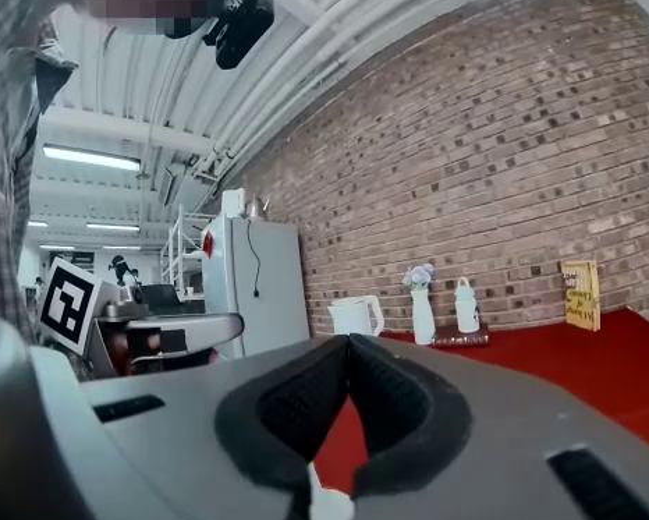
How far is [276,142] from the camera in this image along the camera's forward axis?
181.9cm

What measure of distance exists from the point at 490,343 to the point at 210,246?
1.52 meters

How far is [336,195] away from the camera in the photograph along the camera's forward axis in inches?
51.90

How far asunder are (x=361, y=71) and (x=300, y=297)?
163.9cm

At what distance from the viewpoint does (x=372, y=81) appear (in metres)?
1.05

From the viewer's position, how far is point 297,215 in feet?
5.27

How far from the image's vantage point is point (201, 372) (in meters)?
0.07

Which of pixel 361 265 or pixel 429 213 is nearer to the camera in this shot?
pixel 429 213

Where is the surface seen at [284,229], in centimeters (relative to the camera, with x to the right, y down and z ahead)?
(-27.5, -20.8, 143.4)

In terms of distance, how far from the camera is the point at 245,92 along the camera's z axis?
157.0 centimetres

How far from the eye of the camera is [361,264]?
121.3 cm

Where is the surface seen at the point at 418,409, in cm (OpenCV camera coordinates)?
(2.9, 4.9, 5.7)

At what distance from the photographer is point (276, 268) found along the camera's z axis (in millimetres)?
1345

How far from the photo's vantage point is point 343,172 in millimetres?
1265

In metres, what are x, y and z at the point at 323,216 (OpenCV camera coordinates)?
(-0.007, -0.293, 1.407)

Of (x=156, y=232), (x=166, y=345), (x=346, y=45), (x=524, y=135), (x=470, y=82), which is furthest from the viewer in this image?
(x=156, y=232)

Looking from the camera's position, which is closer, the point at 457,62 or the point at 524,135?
the point at 524,135

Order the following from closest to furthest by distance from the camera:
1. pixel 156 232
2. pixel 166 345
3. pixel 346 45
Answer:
pixel 166 345 → pixel 346 45 → pixel 156 232

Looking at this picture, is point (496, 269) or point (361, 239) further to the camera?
point (361, 239)

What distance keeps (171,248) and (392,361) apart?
3293 millimetres

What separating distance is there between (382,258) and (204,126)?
2389 mm

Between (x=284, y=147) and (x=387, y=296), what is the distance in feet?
5.01

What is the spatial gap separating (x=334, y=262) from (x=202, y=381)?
1299 mm
